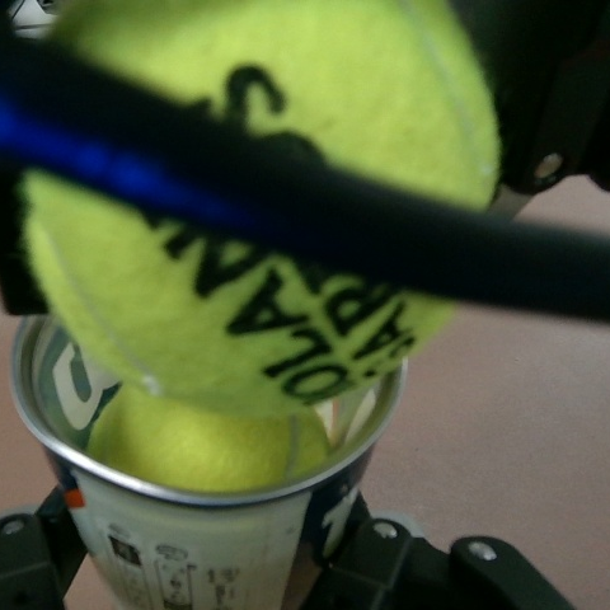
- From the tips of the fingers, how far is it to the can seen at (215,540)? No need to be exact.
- 8 centimeters
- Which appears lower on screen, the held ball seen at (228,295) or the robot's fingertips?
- the robot's fingertips
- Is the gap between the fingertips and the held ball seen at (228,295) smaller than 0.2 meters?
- yes
